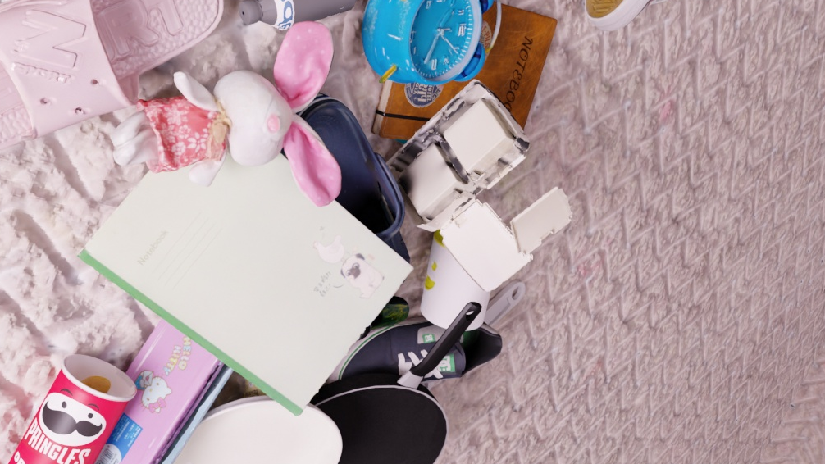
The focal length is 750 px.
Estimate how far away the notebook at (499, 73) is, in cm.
83.7
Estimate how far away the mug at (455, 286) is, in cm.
91.3
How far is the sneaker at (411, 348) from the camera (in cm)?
91.0
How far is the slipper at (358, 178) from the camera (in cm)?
75.7
